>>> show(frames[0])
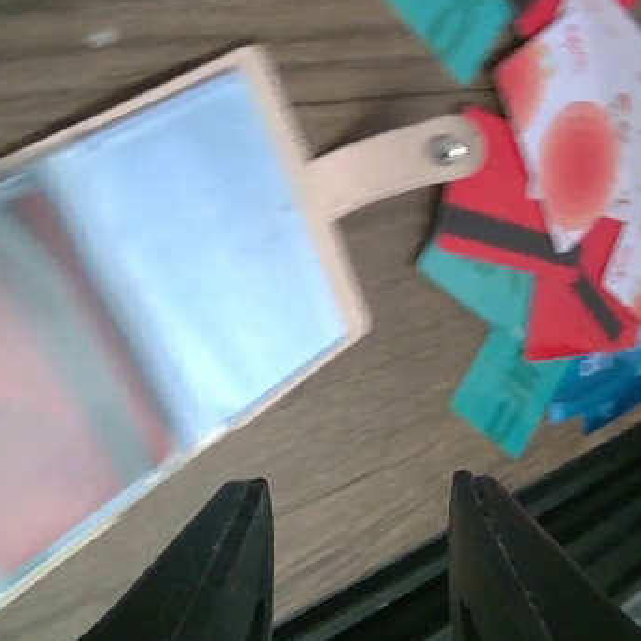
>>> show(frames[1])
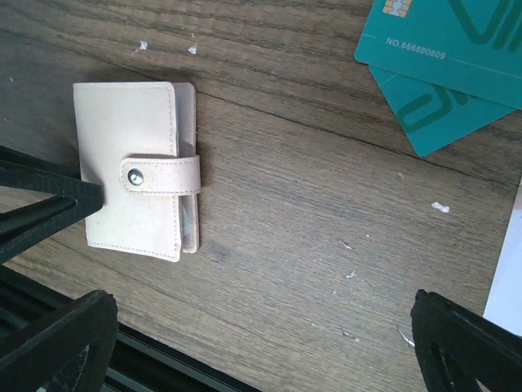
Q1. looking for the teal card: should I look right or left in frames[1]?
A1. right

